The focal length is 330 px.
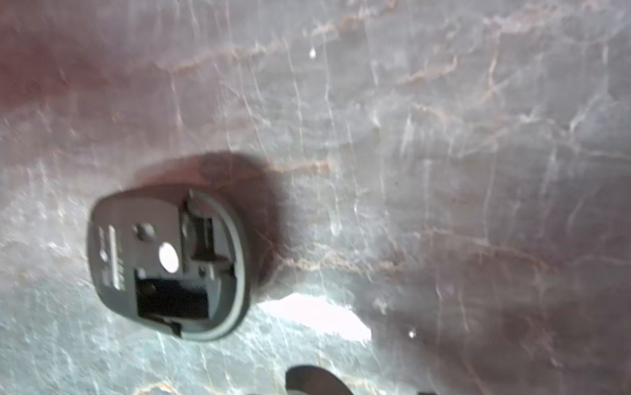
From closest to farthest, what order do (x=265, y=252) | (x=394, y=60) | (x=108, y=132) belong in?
(x=394, y=60)
(x=265, y=252)
(x=108, y=132)

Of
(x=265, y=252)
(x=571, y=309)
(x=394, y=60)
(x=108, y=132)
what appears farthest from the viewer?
(x=108, y=132)

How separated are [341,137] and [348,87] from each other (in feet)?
0.06

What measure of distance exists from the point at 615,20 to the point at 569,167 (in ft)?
0.13

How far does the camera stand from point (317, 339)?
138 mm

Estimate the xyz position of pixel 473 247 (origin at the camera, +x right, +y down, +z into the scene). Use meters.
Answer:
(0.056, 0.017, 0.112)

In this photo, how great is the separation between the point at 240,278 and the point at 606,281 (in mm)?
120

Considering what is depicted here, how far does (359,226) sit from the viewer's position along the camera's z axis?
5.10 inches

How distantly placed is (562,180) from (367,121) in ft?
0.22

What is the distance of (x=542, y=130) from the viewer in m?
0.10

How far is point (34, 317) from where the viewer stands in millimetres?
223

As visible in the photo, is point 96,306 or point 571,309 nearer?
point 571,309

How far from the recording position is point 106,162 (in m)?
0.19

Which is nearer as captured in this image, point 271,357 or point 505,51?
point 505,51

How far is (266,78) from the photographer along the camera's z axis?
14.6cm

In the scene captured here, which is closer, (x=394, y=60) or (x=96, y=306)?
(x=394, y=60)

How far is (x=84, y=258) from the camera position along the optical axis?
0.656 ft

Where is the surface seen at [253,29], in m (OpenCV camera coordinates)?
(-0.025, -0.065, 0.148)

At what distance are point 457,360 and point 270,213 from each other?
0.09 meters

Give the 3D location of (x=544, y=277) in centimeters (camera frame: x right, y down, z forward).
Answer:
(7.6, 2.5, 10.3)

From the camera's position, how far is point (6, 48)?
224mm

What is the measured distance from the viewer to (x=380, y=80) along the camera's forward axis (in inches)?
4.94
